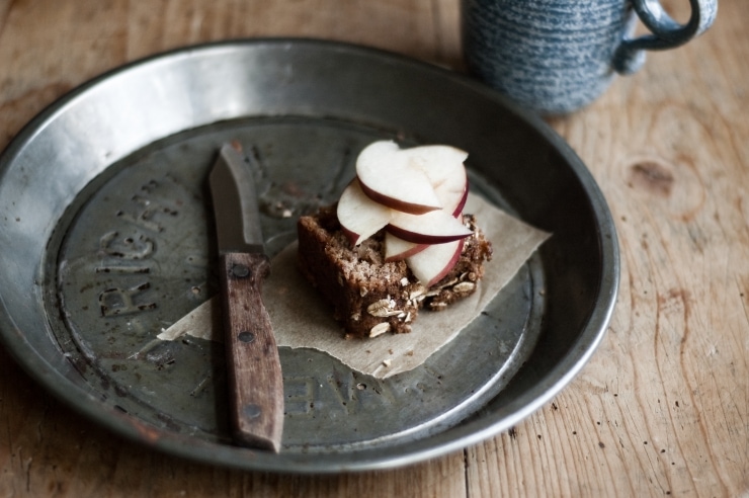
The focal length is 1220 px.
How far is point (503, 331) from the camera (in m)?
0.494
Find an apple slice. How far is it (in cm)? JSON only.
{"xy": [395, 179], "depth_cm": 49.3}
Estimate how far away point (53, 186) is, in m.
0.524
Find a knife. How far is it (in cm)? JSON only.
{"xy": [245, 308], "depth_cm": 47.7}
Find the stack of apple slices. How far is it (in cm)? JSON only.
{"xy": [409, 205], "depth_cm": 48.3}
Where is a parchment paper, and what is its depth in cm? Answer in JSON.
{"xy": [385, 349], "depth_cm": 48.4}
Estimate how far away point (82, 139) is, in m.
0.541
